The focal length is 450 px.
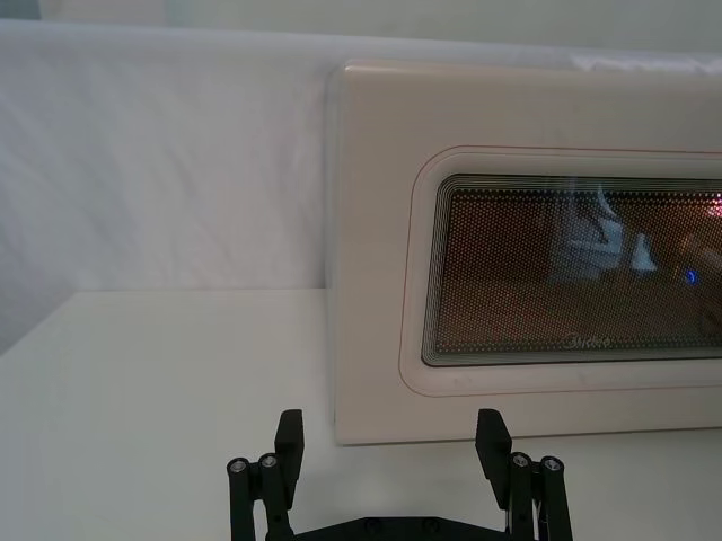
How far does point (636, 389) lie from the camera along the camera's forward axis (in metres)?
0.313

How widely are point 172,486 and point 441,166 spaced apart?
0.267 meters

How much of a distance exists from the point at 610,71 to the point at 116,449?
393 mm

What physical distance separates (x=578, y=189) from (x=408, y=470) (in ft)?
0.691

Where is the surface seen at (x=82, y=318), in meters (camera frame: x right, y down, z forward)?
(-0.299, 0.051, 0.471)

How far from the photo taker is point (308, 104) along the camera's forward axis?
0.491 m

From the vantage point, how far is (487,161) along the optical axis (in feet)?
0.762

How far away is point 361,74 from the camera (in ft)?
0.690

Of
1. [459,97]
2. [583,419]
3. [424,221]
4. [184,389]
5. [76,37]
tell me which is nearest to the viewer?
[459,97]

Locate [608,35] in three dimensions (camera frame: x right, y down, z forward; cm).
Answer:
(33.8, -32.8, 61.6)

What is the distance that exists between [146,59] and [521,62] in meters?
0.400

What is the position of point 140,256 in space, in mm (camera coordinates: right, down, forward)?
(-270, -17, 535)

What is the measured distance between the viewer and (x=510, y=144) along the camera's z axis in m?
0.230

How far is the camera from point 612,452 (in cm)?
31.8

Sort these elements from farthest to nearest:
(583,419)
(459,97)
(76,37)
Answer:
1. (76,37)
2. (583,419)
3. (459,97)

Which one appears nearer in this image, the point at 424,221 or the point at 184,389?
the point at 424,221

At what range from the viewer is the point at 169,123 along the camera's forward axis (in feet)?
1.579

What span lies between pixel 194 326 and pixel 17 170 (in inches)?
10.13

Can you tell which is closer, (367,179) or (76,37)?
(367,179)

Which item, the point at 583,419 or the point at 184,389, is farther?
the point at 184,389

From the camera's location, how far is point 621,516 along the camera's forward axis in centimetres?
27.0

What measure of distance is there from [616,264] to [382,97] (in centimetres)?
18.0

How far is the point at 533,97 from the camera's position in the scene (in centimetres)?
22.1
